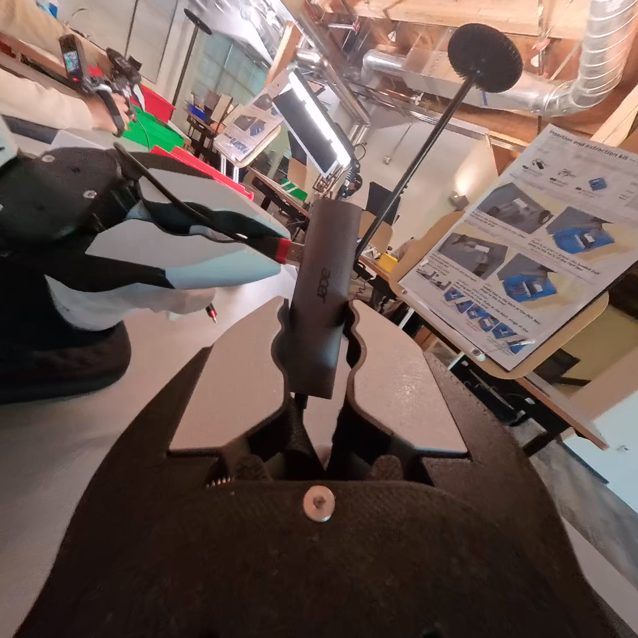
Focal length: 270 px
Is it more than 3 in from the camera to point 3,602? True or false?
true
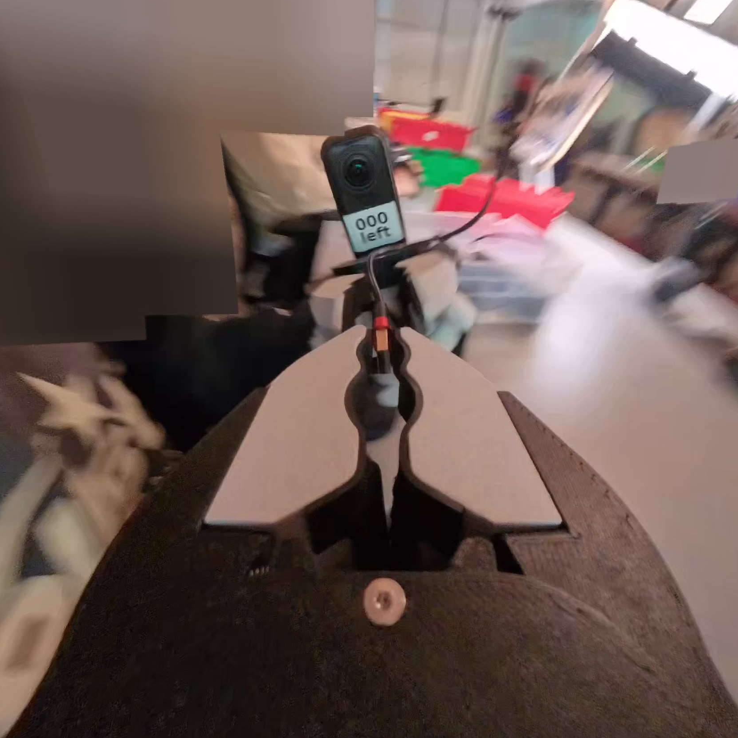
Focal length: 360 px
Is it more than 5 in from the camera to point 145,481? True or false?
true
